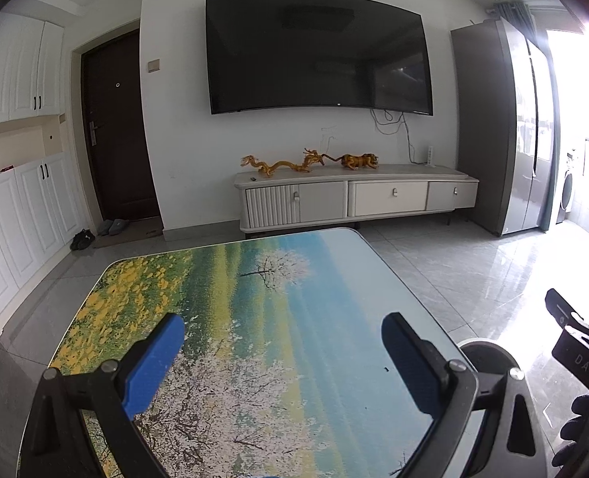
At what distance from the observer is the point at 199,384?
221 millimetres

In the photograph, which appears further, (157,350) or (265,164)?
(265,164)

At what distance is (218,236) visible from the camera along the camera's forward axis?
5.278 ft

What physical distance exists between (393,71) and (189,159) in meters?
1.535

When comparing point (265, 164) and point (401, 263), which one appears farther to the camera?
point (265, 164)

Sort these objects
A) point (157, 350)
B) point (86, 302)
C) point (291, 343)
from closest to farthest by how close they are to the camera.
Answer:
point (157, 350), point (291, 343), point (86, 302)

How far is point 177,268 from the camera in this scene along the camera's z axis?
44.0cm

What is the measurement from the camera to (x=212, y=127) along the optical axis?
4.459 feet

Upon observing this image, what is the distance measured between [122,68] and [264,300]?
2562 millimetres

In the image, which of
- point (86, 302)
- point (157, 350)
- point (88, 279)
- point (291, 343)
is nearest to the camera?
point (157, 350)

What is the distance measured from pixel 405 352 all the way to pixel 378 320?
0.792 ft

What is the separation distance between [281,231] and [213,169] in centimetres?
60.5

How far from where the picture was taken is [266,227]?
141.0 cm

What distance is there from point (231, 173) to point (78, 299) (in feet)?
4.317

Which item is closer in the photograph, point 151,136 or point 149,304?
point 149,304

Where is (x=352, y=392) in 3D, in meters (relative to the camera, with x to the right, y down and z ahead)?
(0.061, 0.157, 0.211)

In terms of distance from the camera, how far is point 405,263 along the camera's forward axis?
4.076 ft

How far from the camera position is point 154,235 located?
1744 mm

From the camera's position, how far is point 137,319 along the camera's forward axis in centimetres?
30.9

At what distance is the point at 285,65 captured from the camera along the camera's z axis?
3.992ft

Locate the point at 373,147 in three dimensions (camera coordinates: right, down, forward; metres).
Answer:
(0.567, -0.658, 1.604)

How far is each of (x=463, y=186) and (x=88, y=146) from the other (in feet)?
11.213

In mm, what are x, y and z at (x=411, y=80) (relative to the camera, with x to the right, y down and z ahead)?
(866, -1156, 1354)
